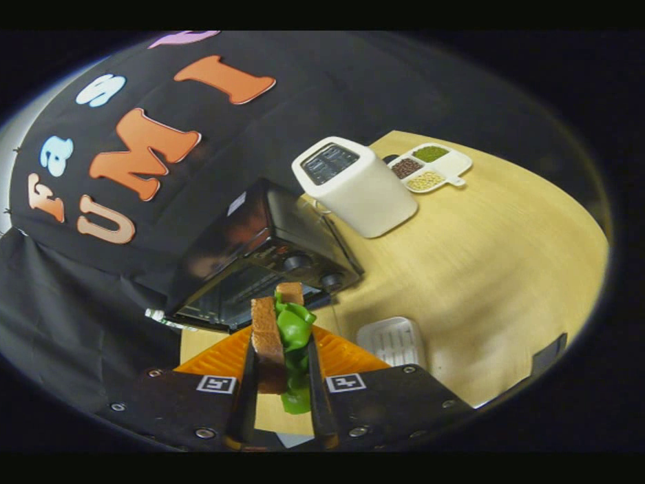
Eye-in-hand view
If I'm looking through this camera, how far away is the toaster oven at 262,255? In cm, please. Tell me briefly.
Its depth is about 26.2 centimetres.

Which is further off, the small white divided dish at 433,167 or the white ridged rectangular dish at 393,340? Tell me briefly.
Farther: the small white divided dish

Is it the case that the orange ribbed tray at 221,355 is closer to the camera than the sandwich at 276,338?
Yes.

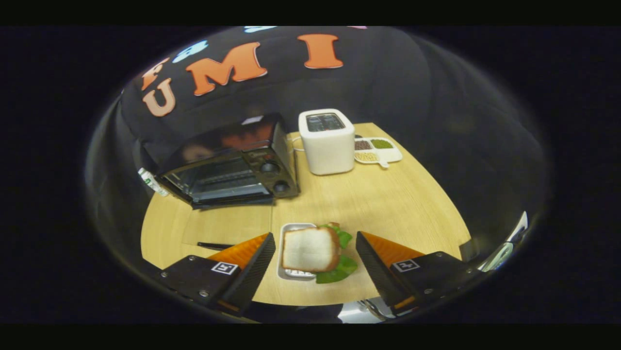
If I'm looking through this camera, how far away is the black oven at 228,167? In cm, please. Tell me briefly.
Its depth is about 44.4 centimetres.

Which is further off, the white toaster at 327,141 or the spot at pixel 417,262? Tell me briefly.
Farther: the white toaster at 327,141

Is it the case that the spot at pixel 386,191 is closer to the camera than the spot at pixel 233,257?
No.

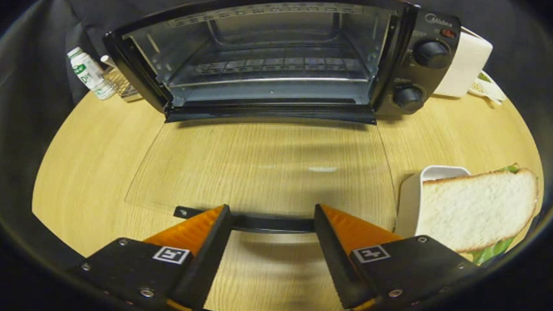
If I'm looking through this camera, how far away is the spot at pixel 432,26? In cm, please. Tell me briefly.
Its depth is about 10.7 centimetres.

Which is further off, the spot at pixel 316,266 or the spot at pixel 380,105? Tell me briefly.
Farther: the spot at pixel 380,105

Is it the case that the spot at pixel 382,17 is closer to the camera than the spot at pixel 154,85?
Yes.

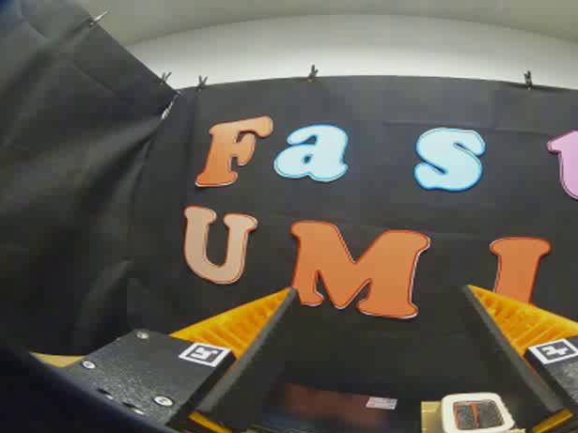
If I'm looking through this camera, how far away is the spot at pixel 244,223? In cm, please. Tell me briefly.
Its depth is about 95.8 centimetres.

Is it the case that the spot at pixel 396,211 is closer to the camera than the spot at pixel 353,83?
Yes.

